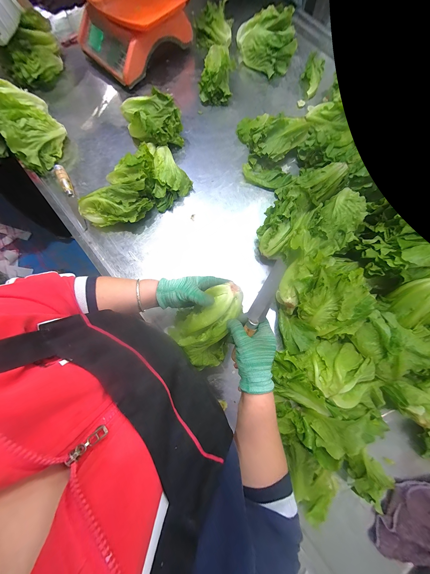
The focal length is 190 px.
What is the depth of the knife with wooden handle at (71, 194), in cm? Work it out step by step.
Endpoints: (55, 164), (87, 229)
Physical size ≈ 19.4 cm
Apparent size = √((87 − 55)² + (229 − 164)²) = 72 px
Distance from the camera = focal length × physical size ÷ apparent size = 190 × 19.4 ÷ 72 = 51.2 cm
